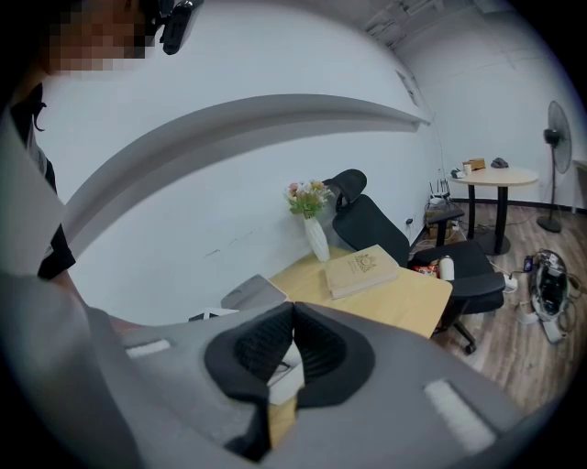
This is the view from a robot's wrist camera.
Prompt: In this photo, does point (379,130) lie less than 50 centimetres from the point the shot was taken from?
(1) No
(2) Yes
Response: 1

Prompt: Range to point (415,177)?
(1) 270.1 centimetres
(2) 136.4 centimetres
(3) 191.9 centimetres
Response: 2

Prompt: Estimate, in the real 3D scene, the distance from point (415,177) to point (355,118).
(1) 58.8 centimetres
(2) 121.7 centimetres
Response: 2

Prompt: Which one's further back, point (238,247) or point (368,137)?
(1) point (238,247)
(2) point (368,137)
Response: 2

Prompt: How far off is point (306,117) from point (206,178)?
(1) 65.2 centimetres
(2) 113.0 centimetres
Response: 1

Prompt: Depth order question: does point (306,117) come after point (355,118) going away from the camera?
(1) Yes
(2) No
Response: 2

